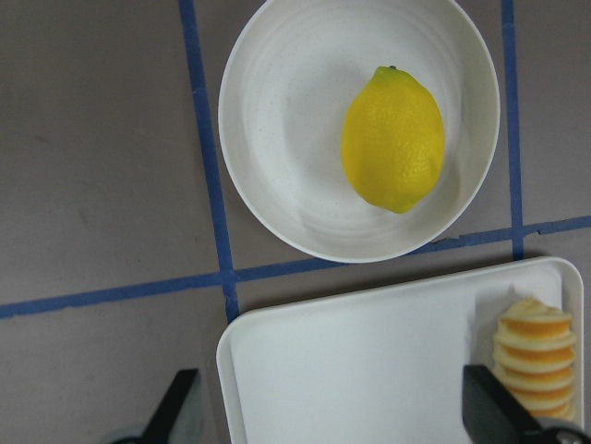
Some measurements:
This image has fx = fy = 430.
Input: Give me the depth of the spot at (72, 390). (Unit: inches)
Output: ~13 inches
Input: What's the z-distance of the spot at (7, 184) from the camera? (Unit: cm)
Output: ~29 centimetres
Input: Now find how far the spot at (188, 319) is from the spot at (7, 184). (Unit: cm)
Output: ~16 centimetres
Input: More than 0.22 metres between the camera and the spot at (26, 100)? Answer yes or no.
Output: Yes
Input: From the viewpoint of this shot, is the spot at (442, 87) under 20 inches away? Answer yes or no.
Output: Yes
